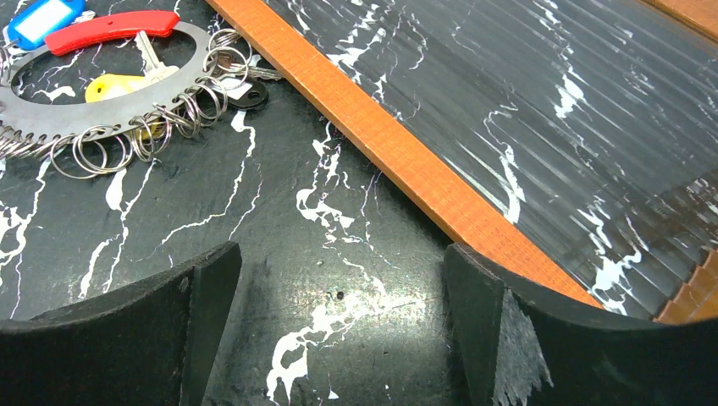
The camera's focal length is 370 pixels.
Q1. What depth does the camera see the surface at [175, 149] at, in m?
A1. Close to 0.194 metres.

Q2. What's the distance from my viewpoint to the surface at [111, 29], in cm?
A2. It's roughly 21.7 centimetres from the lens.

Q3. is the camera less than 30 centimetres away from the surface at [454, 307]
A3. yes

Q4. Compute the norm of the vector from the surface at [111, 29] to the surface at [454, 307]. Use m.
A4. Best guess: 0.247 metres.

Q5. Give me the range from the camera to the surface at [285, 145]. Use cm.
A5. The surface at [285, 145] sits about 19.3 centimetres away.

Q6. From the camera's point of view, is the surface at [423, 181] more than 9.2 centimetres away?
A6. yes

